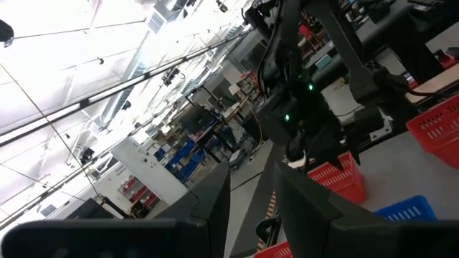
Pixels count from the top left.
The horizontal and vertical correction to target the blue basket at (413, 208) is 0.244 m to the right and 0.157 m down.
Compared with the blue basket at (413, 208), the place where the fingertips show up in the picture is higher.
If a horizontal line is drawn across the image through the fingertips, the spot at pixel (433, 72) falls above it.
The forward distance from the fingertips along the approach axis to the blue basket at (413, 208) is 0.170 m.
